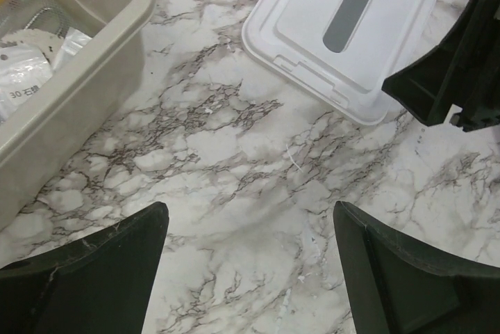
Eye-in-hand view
If the camera turned away from the packet at (76, 40) by mistake, from which edge of the view would the packet at (76, 40) leave, left or right?

left

In a left-right flipped copy of this image, is the packet at (76, 40) to the left or right of the gripper?

right

